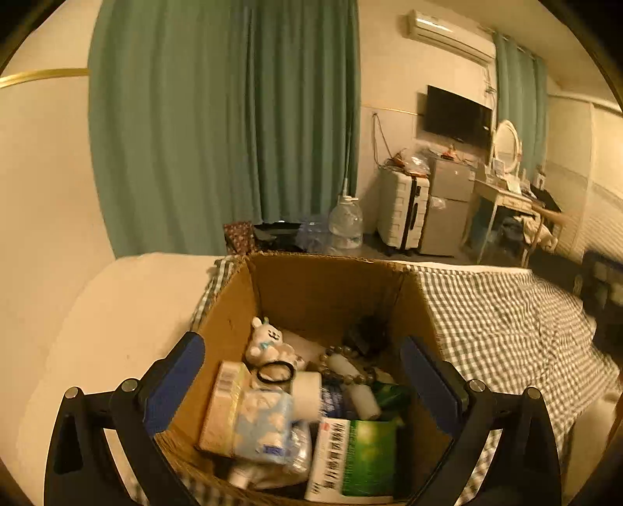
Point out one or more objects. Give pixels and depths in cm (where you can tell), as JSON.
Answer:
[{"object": "water jug", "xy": [346, 224]}, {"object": "white plush toy", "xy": [264, 343], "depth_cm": 29.0}, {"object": "white suitcase", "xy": [403, 212], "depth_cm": 158.0}, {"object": "bead bracelet", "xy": [343, 362]}, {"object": "small fridge", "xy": [447, 206], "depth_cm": 152.2}, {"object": "checkered cloth", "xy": [506, 323]}]

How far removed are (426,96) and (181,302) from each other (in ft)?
7.18

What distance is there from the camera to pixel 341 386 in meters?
0.23

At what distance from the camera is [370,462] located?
0.482 feet

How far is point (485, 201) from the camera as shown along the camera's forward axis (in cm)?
157.0

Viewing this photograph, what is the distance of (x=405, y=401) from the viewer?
20.5 centimetres

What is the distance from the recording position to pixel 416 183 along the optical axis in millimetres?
1457

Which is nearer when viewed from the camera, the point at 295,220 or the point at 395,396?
the point at 395,396

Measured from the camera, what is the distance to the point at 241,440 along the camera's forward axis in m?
0.16

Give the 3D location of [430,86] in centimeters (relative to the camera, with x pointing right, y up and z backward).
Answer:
(104.2, 145.5, -130.5)

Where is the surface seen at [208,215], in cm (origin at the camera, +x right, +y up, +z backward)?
(-48.5, 26.4, -115.2)

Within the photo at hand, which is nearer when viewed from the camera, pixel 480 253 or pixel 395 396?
pixel 395 396

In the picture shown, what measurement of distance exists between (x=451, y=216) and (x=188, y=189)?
1.78 metres

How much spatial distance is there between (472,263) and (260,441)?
7.084 feet

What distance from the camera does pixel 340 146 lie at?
1777mm

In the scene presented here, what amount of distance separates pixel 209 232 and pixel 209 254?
0.389ft

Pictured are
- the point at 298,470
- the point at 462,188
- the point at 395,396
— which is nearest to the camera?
the point at 298,470

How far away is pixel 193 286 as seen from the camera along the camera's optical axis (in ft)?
1.48
